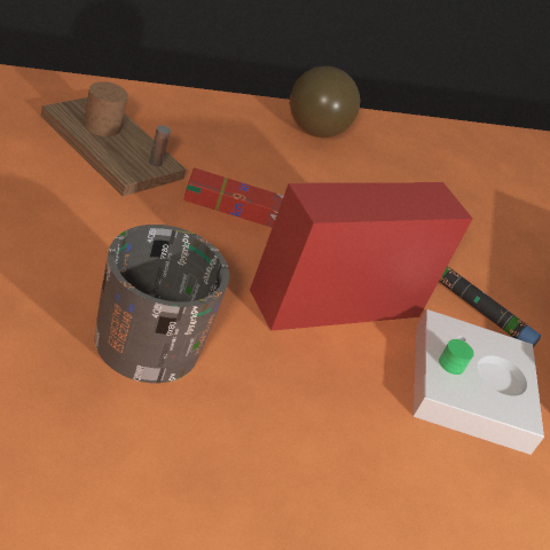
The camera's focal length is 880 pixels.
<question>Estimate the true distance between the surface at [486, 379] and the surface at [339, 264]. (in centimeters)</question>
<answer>Around 11.8 cm.</answer>
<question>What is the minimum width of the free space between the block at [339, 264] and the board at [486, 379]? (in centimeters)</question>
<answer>Around 0.8 cm.</answer>
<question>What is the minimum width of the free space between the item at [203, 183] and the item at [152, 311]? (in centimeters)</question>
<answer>Around 11.1 cm.</answer>
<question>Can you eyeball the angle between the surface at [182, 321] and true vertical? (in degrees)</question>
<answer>Around 1°.</answer>
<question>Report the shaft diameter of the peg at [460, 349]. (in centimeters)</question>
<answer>Around 1.6 cm.</answer>
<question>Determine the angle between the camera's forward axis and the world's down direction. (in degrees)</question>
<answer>Around 52°.</answer>
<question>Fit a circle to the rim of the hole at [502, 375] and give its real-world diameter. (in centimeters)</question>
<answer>Around 3.2 cm.</answer>
